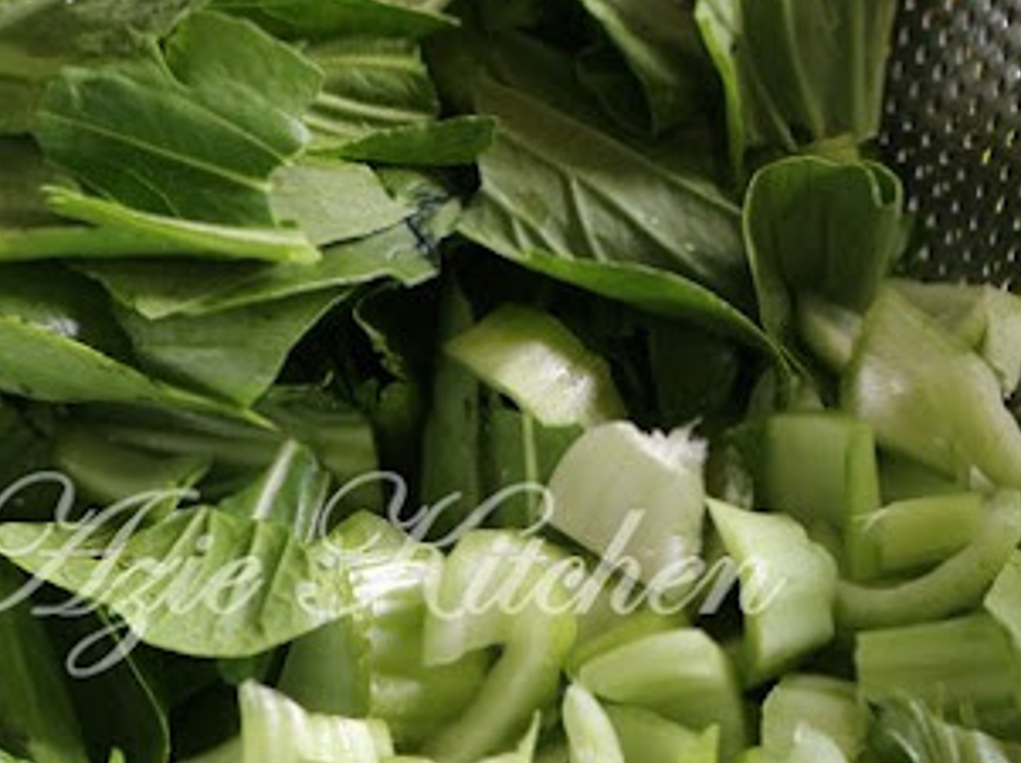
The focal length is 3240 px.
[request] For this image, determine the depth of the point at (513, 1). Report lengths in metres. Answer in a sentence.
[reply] The camera sees the point at (513, 1) at a depth of 0.482 m.
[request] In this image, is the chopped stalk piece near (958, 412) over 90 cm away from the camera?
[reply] No.
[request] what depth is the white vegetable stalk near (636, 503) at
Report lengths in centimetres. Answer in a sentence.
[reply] The white vegetable stalk near (636, 503) sits 44.4 cm from the camera.
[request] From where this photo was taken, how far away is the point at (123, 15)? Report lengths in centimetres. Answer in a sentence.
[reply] The z-distance from the camera to the point at (123, 15) is 45.4 cm.
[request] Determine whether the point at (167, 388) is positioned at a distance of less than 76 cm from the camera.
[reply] Yes.
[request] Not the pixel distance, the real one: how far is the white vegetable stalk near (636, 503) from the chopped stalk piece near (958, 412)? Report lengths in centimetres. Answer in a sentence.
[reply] From the white vegetable stalk near (636, 503) to the chopped stalk piece near (958, 412) it is 5.0 cm.
